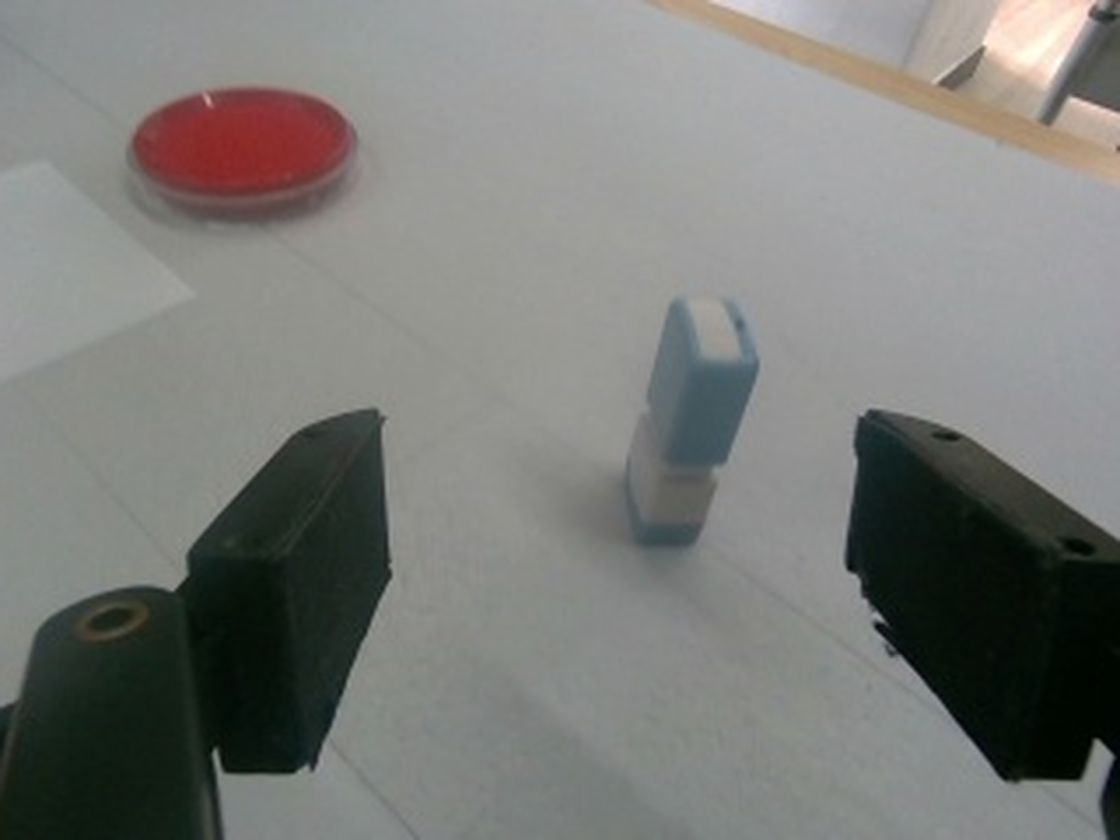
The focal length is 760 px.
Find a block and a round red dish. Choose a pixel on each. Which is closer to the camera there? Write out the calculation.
Block: pixel (705, 372), depth ≈ 15.0 cm
Round red dish: pixel (239, 148), depth ≈ 27.7 cm
Depths: 15.0 < 27.7
Answer: block
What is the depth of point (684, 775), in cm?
15.4
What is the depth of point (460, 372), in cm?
22.6
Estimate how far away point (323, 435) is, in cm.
9.2
